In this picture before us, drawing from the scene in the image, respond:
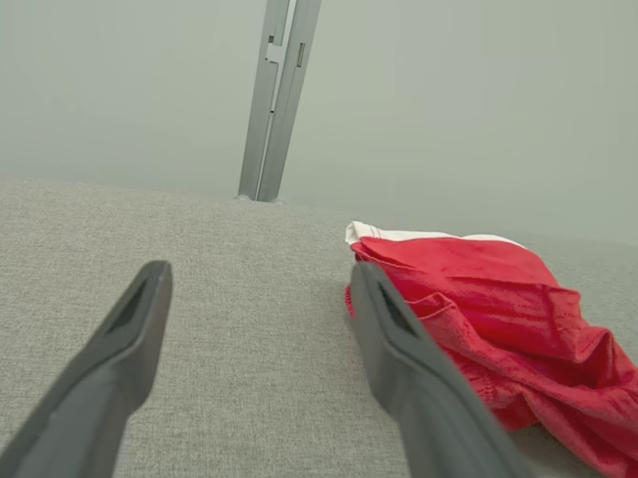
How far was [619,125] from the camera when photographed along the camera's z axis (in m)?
0.864

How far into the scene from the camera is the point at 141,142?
0.701 meters

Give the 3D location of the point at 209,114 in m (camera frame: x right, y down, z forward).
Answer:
(-0.175, -0.203, 0.703)

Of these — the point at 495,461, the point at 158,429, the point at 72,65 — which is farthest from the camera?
the point at 72,65

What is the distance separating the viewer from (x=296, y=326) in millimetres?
295

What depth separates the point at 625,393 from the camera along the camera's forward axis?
23.2 centimetres

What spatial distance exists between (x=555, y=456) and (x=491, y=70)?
0.659m

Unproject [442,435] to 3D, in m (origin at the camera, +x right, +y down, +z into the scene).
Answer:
(0.018, 0.030, 0.069)

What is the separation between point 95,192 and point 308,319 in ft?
0.852

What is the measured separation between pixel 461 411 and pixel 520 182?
2.921ft

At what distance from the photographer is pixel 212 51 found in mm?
660

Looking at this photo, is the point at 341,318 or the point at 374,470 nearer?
the point at 374,470

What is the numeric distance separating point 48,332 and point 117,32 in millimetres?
540

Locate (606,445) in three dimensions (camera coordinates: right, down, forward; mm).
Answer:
(145, 105, 241)

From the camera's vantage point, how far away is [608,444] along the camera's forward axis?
24.0cm

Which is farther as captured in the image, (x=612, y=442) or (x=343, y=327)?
(x=343, y=327)

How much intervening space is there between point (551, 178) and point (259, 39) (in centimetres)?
59.1

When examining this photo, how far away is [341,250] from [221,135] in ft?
1.349

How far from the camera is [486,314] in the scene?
24.7 centimetres

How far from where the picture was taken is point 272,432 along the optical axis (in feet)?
0.731

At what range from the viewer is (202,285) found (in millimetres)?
308

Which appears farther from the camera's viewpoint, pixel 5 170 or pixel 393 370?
pixel 5 170

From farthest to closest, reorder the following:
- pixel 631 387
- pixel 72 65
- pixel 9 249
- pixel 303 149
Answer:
pixel 303 149 → pixel 72 65 → pixel 9 249 → pixel 631 387
